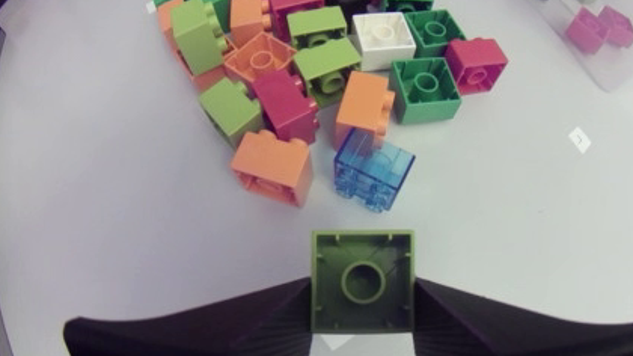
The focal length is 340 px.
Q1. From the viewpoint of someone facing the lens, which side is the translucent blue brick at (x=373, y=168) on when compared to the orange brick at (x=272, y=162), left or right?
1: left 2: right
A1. 1: left

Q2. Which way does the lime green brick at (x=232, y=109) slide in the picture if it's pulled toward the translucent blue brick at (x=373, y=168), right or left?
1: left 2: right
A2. 2: right

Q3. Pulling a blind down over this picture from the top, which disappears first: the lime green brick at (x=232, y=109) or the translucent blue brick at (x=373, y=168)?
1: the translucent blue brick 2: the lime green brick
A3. 2: the lime green brick

